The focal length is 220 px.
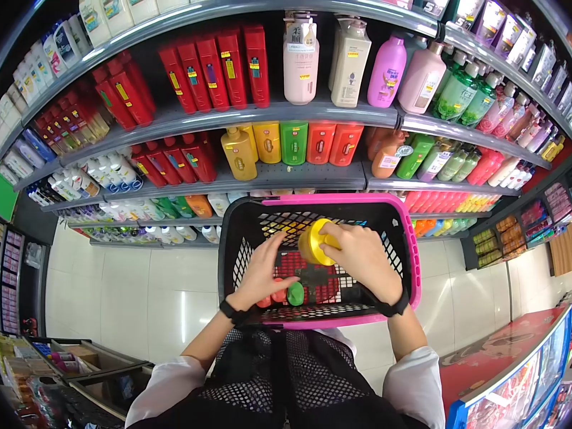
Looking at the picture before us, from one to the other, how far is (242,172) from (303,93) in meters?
0.36

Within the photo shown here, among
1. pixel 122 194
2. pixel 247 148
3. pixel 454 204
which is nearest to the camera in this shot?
pixel 247 148

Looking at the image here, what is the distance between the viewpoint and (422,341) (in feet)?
0.94

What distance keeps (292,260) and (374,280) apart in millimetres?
723

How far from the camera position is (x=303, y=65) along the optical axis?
1.234 ft

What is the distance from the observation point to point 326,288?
94.4 centimetres

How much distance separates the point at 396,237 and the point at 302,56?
605mm

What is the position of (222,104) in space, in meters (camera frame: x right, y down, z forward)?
(-0.154, -0.267, 0.466)

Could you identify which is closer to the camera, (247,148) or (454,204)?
(247,148)

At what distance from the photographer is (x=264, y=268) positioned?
0.42 m

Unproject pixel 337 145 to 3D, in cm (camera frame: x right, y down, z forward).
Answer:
(17.5, -23.7, 70.9)

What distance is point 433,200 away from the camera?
961 mm

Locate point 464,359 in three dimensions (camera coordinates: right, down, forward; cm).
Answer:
(116.8, 94.4, 82.6)

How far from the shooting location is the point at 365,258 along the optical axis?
0.30m

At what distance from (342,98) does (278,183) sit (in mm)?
438

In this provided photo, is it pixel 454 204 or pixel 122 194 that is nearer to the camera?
pixel 122 194

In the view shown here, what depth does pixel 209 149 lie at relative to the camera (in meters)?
0.74

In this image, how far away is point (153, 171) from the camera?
706 millimetres

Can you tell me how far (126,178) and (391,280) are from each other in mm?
958

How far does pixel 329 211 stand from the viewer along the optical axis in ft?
2.24

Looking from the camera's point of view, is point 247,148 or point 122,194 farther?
point 122,194

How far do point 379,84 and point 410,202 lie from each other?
2.412 feet

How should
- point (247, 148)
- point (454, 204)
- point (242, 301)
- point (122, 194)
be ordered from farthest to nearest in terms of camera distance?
point (454, 204) > point (122, 194) > point (247, 148) > point (242, 301)
